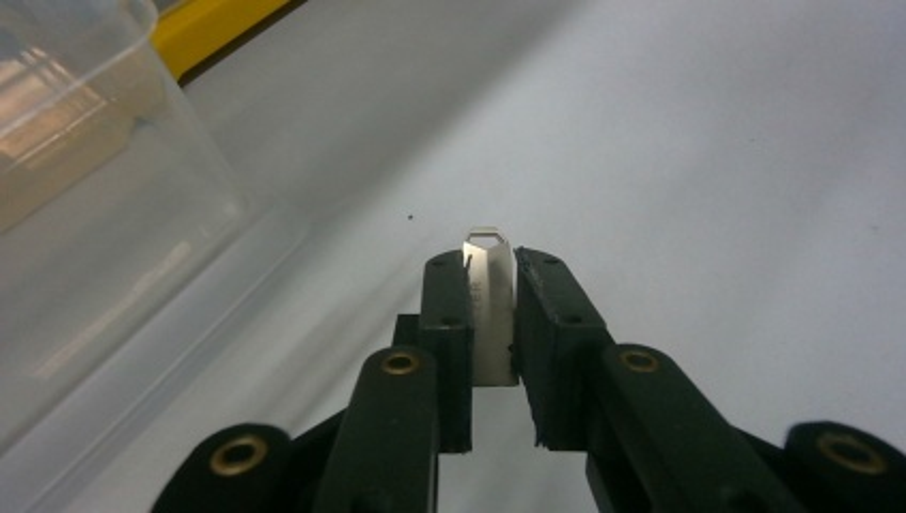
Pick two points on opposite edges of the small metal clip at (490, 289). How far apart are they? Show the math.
Physical size ~ 3.1 cm
Edge pixels: (486, 227), (498, 384)
Apparent size = sqrt((498 - 486)**2 + (384 - 227)**2) = 157 px
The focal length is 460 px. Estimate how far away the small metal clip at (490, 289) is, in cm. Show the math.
Distance = focal length * physical size / apparent size = 460 * 3.1 / 157 = 9.1 cm
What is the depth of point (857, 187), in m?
0.167
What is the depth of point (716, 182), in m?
0.166
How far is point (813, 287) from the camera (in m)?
0.150
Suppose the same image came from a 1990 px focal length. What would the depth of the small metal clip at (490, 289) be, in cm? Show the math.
Distance = focal length * physical size / apparent size = 1990 * 3.1 / 157 = 39.3 cm
